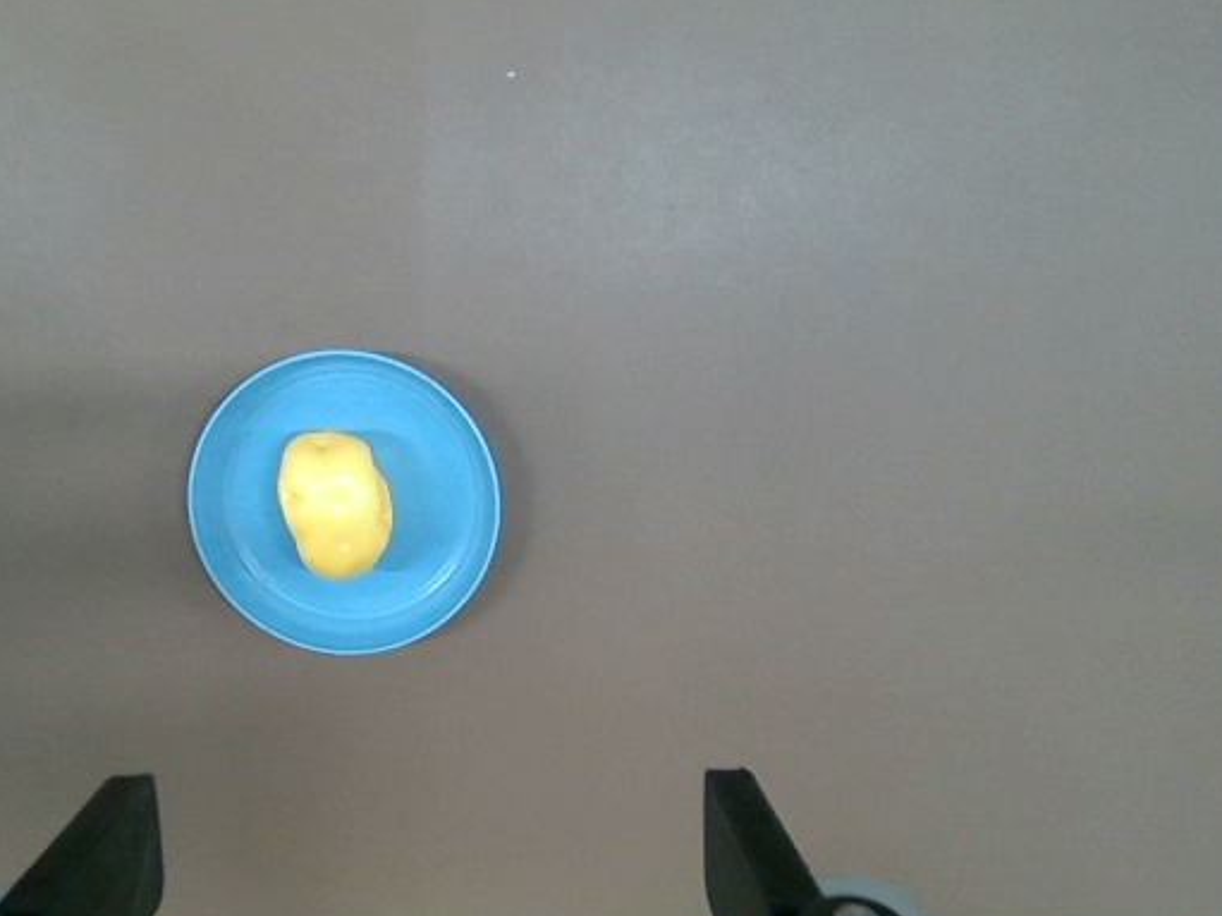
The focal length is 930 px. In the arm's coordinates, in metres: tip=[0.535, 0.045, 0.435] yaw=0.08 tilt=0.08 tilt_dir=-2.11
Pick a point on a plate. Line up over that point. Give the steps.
Plate: at (431, 453)
Spot straight below the gripper: (500, 421)
Gap right in the image ≈ -0.044 m
Gap up in the image ≈ -0.019 m
Image right, in the arm's axes = (cos(yaw), sin(yaw)) = (cos(0.08), sin(0.08)) = (0.997, 0.080)
Image up, in the arm's axes = (-sin(yaw), cos(yaw)) = (-0.080, 0.997)
Move = gap right · image right + gap up · image up = -0.044 · (0.997, 0.080) + (-0.019) · (-0.080, 0.997) = (-0.042, -0.022) m
New position = tip + move = (0.535, 0.045) + (-0.042, -0.022) = (0.493, 0.023) m
Distance to move = √((-0.042)² + (-0.022)²) = 0.047 m
Lined up already (within 0.02 m)? 0.047 ≥ 0.02, so no
